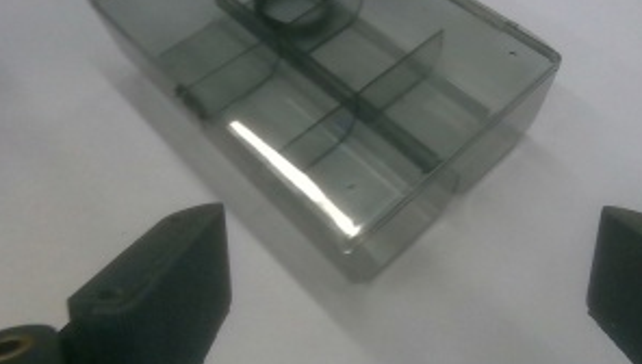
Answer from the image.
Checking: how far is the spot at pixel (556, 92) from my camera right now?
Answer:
around 24 centimeters
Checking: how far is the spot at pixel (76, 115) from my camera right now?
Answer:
around 26 centimeters
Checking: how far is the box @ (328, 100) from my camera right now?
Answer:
around 25 centimeters
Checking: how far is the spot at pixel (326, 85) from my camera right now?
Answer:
around 24 centimeters
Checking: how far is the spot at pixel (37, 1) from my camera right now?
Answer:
around 32 centimeters
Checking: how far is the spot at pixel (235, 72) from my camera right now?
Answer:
around 26 centimeters
